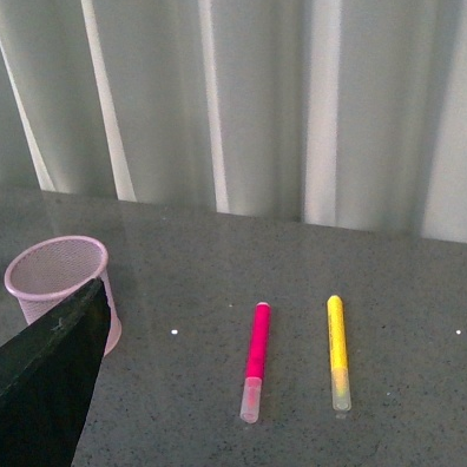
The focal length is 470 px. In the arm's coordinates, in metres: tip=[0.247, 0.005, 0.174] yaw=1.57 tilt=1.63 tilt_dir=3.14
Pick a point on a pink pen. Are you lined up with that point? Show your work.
Pink pen: pixel (258, 342)
Where the gripper would land if it went straight down: below the image
Error right in the image ~ -0.011 m
Error up in the image ~ 0.262 m
Image right, in the arm's axes = (cos(yaw), sin(yaw)) = (cos(1.57), sin(1.57)) = (0.001, 1.000)
Image up, in the arm's axes = (-sin(yaw), cos(yaw)) = (-1.000, 0.001)
Move = error right * image right + error up * image up = -0.011 * (0.001, 1.000) + 0.262 * (-1.000, 0.001) = (-0.262, -0.011) m
Target = tip + move = (0.247, 0.005) + (-0.262, -0.011) = (-0.015, -0.006) m
Distance to move = sqrt((-0.262)**2 + (-0.011)**2) = 0.262 m
Lined up (within 0.02 m)? 0.262 >= 0.02, so no
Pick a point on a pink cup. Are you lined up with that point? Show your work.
Pink cup: pixel (59, 265)
Where the gripper would land if it went straight down: below the image
Error right in the image ~ -0.214 m
Error up in the image ~ 0.313 m
Image right, in the arm's axes = (cos(yaw), sin(yaw)) = (cos(1.57), sin(1.57)) = (0.001, 1.000)
Image up, in the arm's axes = (-sin(yaw), cos(yaw)) = (-1.000, 0.001)
Move = error right * image right + error up * image up = -0.214 * (0.001, 1.000) + 0.313 * (-1.000, 0.001) = (-0.313, -0.214) m
Target = tip + move = (0.247, 0.005) + (-0.313, -0.214) = (-0.066, -0.209) m
Distance to move = sqrt((-0.313)**2 + (-0.214)**2) = 0.379 m
Lined up (within 0.02 m)? 0.379 >= 0.02, so no
